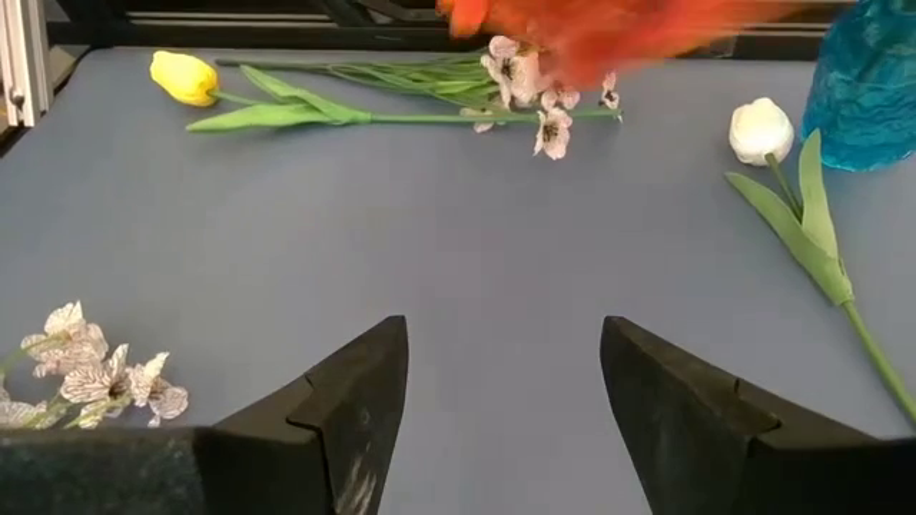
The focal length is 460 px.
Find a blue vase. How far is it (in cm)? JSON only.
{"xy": [860, 109], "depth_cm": 24.6}
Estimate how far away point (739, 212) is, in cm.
26.9
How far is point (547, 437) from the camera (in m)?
0.199
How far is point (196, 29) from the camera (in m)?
0.379
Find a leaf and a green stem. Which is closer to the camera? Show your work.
Leaf: at (822, 265), depth ~ 23.5 cm
Green stem: at (895, 385), depth ~ 20.7 cm
Compare the depths: 20.7 < 23.5
Closer to the camera: green stem
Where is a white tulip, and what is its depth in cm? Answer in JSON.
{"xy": [762, 135], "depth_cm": 27.4}
